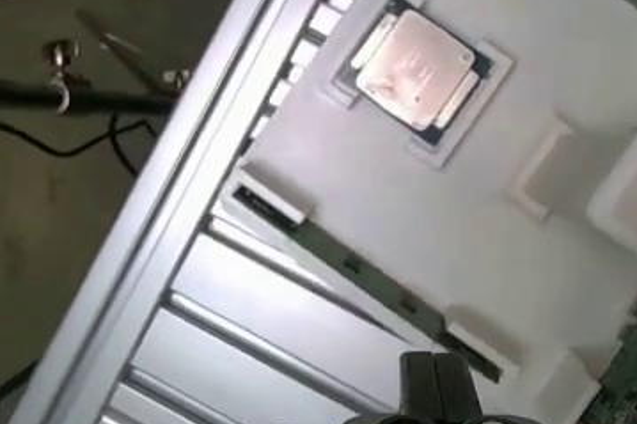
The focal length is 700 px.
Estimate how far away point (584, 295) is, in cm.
30.8
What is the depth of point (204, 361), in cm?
32.2
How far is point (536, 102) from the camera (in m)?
0.31
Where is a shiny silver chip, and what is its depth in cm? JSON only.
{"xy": [412, 66], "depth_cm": 30.2}
